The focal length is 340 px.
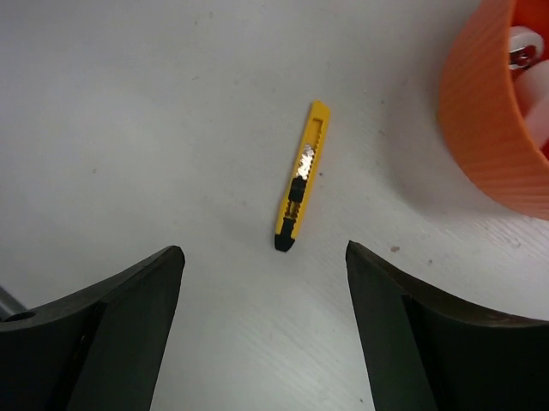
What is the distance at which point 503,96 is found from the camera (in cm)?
13.4

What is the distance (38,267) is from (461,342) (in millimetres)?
286

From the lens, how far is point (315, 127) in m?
0.226

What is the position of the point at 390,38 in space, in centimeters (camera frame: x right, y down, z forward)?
(7.6, -11.3, 22.2)

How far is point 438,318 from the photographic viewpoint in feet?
0.225

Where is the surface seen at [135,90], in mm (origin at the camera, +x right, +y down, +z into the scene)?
(-100, -84, 239)

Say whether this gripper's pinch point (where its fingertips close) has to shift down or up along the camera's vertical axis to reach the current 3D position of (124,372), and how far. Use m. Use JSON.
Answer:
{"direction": "down", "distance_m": 0.026}

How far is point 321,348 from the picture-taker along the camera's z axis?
233mm

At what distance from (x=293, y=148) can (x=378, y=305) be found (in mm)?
147

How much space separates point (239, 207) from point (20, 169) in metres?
0.169

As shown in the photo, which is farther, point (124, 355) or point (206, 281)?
point (206, 281)

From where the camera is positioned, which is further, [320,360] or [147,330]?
[320,360]

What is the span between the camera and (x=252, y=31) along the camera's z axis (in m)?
0.230

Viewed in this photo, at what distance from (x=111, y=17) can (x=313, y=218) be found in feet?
0.667

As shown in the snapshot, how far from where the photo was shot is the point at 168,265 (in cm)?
12.7

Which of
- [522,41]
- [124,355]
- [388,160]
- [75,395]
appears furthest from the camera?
[388,160]

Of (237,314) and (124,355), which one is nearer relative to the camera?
(124,355)

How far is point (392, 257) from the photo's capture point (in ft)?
0.743

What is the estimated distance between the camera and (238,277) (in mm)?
236

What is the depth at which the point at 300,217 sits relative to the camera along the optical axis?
0.226 metres

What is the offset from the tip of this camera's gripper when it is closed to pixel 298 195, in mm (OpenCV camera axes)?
(20, -27, 73)

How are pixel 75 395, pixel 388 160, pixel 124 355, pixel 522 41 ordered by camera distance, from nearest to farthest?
pixel 75 395, pixel 124 355, pixel 522 41, pixel 388 160

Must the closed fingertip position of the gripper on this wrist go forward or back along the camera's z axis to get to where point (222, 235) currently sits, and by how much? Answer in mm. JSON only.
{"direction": "forward", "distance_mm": 87}

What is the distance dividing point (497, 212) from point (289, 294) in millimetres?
148

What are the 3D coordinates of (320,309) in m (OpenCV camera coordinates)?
(0.030, 0.070, 0.232)

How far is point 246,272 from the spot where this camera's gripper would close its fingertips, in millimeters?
92
